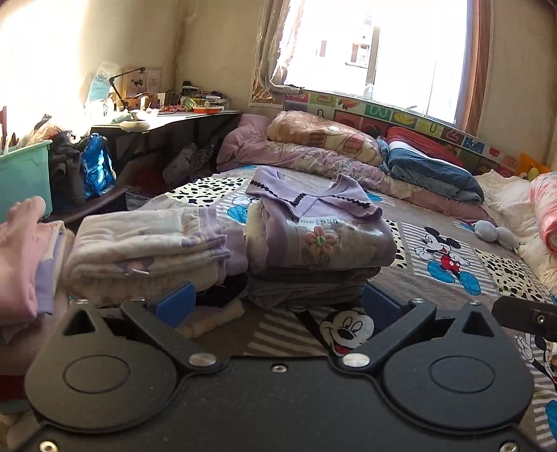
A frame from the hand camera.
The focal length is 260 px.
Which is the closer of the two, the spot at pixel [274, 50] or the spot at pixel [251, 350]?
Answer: spot at pixel [251, 350]
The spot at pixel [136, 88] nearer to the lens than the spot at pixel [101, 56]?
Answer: no
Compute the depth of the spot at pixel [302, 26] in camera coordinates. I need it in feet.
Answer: 4.3
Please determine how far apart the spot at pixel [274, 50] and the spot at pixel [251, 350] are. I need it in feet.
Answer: 5.0
